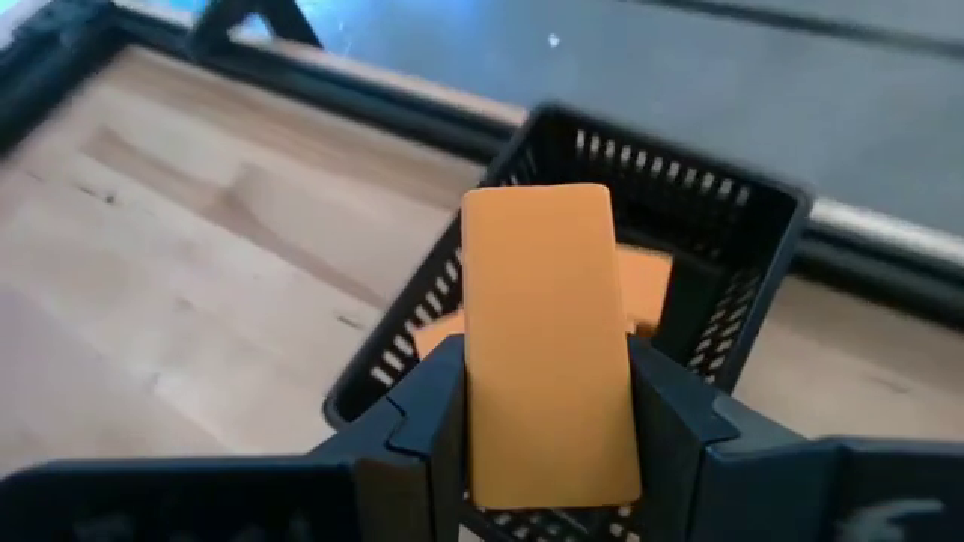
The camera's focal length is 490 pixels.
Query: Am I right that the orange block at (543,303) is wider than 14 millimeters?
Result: yes
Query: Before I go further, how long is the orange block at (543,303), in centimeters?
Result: 6 centimeters
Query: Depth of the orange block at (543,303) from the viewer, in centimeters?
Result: 9 centimeters
